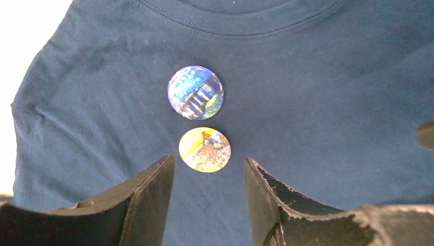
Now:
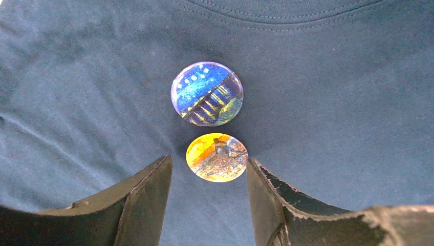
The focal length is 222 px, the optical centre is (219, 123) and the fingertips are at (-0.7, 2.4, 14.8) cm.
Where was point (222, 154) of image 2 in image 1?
[209, 146]
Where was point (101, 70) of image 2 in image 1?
[117, 76]
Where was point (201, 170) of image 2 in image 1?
[191, 161]
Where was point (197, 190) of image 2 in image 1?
[191, 181]
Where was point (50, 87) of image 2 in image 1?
[80, 91]
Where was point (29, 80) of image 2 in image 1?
[66, 86]
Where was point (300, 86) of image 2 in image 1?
[268, 84]
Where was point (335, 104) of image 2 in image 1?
[301, 98]
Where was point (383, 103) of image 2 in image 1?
[341, 96]
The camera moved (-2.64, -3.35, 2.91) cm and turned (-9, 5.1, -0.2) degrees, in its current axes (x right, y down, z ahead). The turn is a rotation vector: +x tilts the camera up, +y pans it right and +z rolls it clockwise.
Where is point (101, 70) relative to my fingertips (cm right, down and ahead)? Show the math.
Same point in image 1: (117, 76)
Lens distortion: small
Without the rotation = (117, 76) rotated by (9, -5.1, 0.2) degrees = (86, 34)
Disparity in y = 34 - 70 = -36 px
Pixels from centre = 34 - 123 = -89 px
Depth = (focal length · move down - pixels from centre · move ahead) / disparity = (222 · (-3.35) - (-89) · 2.91) / (-36) = (-743.7 - (-258.99)) / (-36) = -484.71 / (-36) = 13.5 cm
Right of the camera = (x - centre x) · depth / focal length = (101 - 219) · 13.5 / 222 = -7.2 cm
Down from the camera = (y - centre y) · depth / focal length = (70 - 123) · 13.5 / 222 = -3.2 cm
Offset = (right, down, depth) - fingertips = (-7.2, -3.2, 13.5) - (-0.7, 2.4, 14.8) = (-6.5, -5.6, -1.3) cm
Is that point where the fingertips would close? no
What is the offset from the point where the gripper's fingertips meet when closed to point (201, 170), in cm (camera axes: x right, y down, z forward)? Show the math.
Same point in image 1: (191, 161)
Lens distortion: small
Without the rotation = (191, 161) rotated by (9, -5.1, 0.2) degrees = (171, 126)
Disparity in y = 126 - 170 = -44 px
Pixels from centre = 126 - 123 = 3 px
Depth = (focal length · move down - pixels from centre · move ahead) / disparity = (222 · (-3.35) - 3 · 2.91) / (-44) = (-743.7 - 8.73) / (-44) = -752.43 / (-44) = 17.1 cm
Right of the camera = (x - centre x) · depth / focal length = (201 - 219) · 17.1 / 222 = -1.4 cm
Down from the camera = (y - centre y) · depth / focal length = (170 - 123) · 17.1 / 222 = 3.6 cm
Offset = (right, down, depth) - fingertips = (-1.4, 3.6, 17.1) - (-0.7, 2.4, 14.8) = (-0.7, 1.2, 2.3) cm
Is that point where the fingertips would close? no
